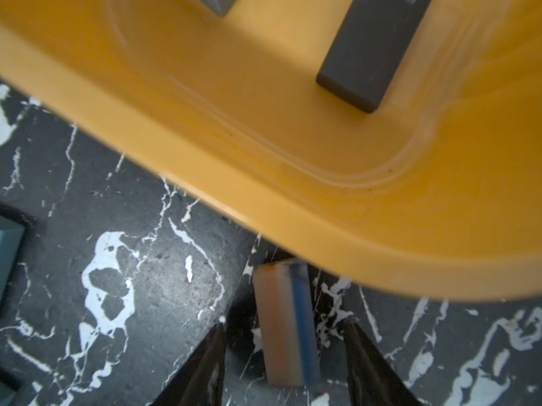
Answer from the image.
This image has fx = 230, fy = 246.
Operator: Packing a shelf left to right in the order shown in the photo, does the dark grey eraser seen at 379,26 go in after or before the striped eraser seen at 282,286? Format: JSON
Robot: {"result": "after"}
Operator: In standard image pixel coordinates, would the check x(the dark grey eraser seen at 379,26) < x(the striped eraser seen at 282,286) pass? Format: JSON
Robot: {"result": "no"}
